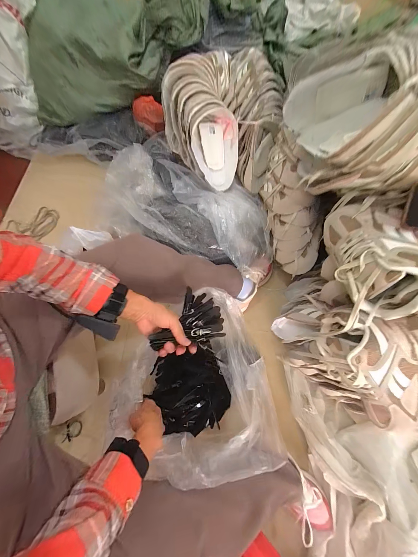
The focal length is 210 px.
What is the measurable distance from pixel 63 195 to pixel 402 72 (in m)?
1.091

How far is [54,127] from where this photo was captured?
0.849 m

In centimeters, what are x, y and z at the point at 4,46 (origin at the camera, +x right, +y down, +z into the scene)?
(-72.5, -82.5, 73.8)

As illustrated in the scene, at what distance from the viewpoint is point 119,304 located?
360 mm

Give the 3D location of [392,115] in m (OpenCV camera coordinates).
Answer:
(0.302, -0.268, 0.342)

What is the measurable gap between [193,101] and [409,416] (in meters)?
0.859

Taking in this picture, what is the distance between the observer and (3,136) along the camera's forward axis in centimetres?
85.7

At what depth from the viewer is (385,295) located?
37.4 cm

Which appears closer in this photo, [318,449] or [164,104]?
[318,449]

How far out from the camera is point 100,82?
2.685ft

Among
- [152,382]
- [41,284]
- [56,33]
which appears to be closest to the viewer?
[41,284]

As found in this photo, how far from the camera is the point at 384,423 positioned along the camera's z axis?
1.278ft

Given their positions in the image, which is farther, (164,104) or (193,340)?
(164,104)

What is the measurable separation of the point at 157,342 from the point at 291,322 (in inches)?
16.86

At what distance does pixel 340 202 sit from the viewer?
45.8cm

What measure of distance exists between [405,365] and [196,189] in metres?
0.646

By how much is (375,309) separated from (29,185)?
1290 millimetres

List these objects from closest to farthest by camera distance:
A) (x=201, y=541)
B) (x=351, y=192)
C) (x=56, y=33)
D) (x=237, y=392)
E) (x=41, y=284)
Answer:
(x=41, y=284), (x=201, y=541), (x=351, y=192), (x=237, y=392), (x=56, y=33)

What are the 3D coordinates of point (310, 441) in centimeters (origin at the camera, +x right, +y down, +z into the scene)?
(26.9, 43.2, 55.1)

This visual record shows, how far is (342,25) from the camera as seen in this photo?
123.9 centimetres

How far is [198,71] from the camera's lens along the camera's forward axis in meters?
0.648

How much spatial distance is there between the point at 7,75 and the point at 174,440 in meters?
1.332

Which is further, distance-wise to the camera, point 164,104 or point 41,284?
point 164,104
